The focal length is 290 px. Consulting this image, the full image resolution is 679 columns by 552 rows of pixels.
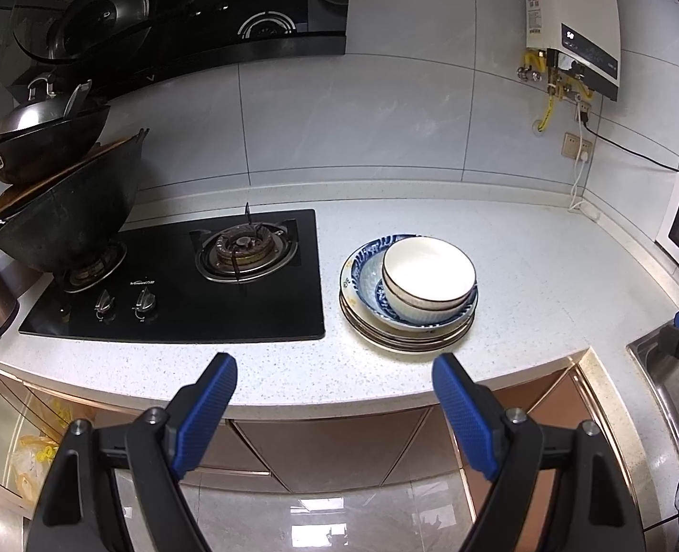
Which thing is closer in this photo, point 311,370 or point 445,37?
point 311,370

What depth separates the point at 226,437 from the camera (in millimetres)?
396

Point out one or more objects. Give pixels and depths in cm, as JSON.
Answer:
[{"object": "speckled bench", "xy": [530, 259], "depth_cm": 54.5}, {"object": "blue-patterned bowl", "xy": [368, 271], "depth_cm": 37.4}]

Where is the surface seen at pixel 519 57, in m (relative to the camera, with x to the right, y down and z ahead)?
(0.498, -0.599, 0.523)

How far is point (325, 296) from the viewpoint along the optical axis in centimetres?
45.6

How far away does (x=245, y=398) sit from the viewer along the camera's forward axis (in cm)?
31.3

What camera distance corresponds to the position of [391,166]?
0.72 meters

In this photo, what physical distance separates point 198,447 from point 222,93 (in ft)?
2.36

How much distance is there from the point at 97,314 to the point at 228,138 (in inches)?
19.62

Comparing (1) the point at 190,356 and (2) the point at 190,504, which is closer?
(1) the point at 190,356

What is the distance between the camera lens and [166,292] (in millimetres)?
453

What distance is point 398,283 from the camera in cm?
31.0

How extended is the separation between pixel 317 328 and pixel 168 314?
0.24m

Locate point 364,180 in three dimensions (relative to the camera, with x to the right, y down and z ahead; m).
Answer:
(0.064, -0.247, 0.735)

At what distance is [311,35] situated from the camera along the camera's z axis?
44.8cm

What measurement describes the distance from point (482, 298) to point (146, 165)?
0.85m

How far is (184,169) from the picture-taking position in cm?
65.5
